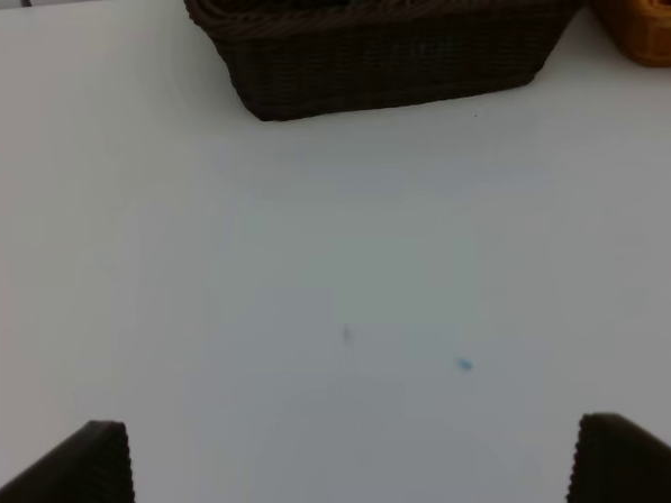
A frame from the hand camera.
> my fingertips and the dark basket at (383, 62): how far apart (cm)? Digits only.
43.2
